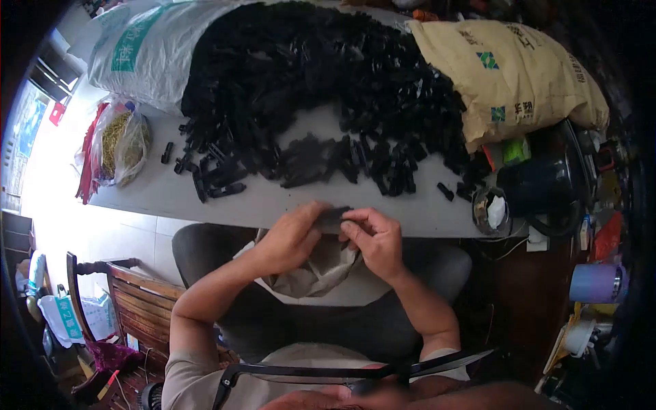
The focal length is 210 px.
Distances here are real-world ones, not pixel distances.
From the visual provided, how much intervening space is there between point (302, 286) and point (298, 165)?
30.5 cm

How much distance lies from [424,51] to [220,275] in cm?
65.8

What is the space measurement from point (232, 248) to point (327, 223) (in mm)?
260

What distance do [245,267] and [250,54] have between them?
1.303 feet

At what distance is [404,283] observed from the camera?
330 mm

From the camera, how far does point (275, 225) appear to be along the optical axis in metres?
0.31

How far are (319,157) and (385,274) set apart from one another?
9.39 inches

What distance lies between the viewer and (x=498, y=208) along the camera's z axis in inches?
14.37

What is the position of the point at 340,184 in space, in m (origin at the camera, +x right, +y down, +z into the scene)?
(0.031, -0.041, 0.387)

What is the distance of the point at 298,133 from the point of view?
0.39 metres

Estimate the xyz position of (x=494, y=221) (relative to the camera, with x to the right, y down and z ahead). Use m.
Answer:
(0.394, 0.033, 0.366)

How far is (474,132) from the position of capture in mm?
369

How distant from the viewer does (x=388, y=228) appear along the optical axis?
0.30 metres

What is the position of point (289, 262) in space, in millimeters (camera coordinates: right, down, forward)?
(-48, 78, 289)

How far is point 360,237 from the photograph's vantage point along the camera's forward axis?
0.31 meters

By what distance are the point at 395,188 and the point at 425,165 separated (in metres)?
0.10

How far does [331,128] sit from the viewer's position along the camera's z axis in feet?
1.27

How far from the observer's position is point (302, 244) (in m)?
0.29
